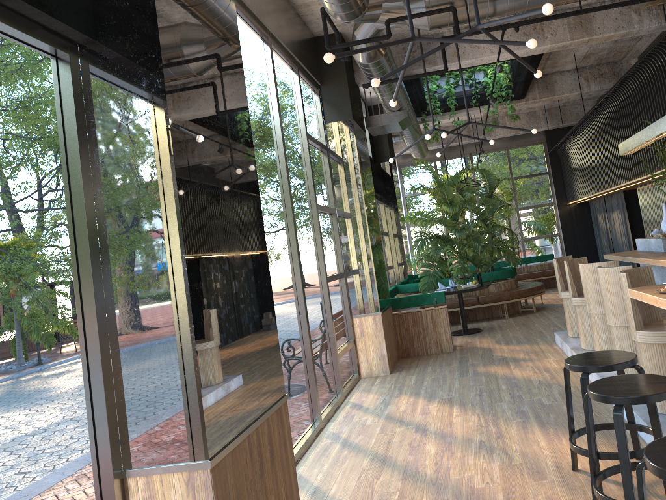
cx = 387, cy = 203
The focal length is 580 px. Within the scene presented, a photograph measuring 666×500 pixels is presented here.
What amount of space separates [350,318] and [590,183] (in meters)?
7.05

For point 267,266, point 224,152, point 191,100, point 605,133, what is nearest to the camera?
point 191,100

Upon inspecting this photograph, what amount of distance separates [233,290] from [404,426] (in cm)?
278

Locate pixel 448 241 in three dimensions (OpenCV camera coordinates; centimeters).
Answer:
(123, 76, 1179)

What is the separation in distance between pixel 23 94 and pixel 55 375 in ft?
3.57

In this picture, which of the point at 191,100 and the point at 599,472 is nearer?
the point at 191,100

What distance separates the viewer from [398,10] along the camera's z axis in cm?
534

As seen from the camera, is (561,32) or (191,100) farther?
(561,32)

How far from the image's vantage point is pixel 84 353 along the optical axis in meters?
2.37

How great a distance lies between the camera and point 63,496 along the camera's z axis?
6.99ft

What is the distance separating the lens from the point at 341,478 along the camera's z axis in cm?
402

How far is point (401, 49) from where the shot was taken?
8.19 meters

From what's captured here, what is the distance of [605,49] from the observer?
1013 centimetres

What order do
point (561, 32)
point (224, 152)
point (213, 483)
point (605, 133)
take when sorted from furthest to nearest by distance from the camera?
point (605, 133)
point (561, 32)
point (224, 152)
point (213, 483)

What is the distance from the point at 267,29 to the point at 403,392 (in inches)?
157

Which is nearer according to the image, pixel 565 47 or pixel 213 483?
pixel 213 483

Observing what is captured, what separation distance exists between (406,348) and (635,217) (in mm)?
6129

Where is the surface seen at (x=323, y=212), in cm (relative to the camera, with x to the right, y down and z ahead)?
(-77, 10, 689)

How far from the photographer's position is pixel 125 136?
249cm

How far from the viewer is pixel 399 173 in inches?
613

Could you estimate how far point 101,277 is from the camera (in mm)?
2456

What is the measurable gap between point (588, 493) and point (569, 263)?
3.55 meters

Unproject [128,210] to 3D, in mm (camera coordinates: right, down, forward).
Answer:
(-1111, 29, 2471)
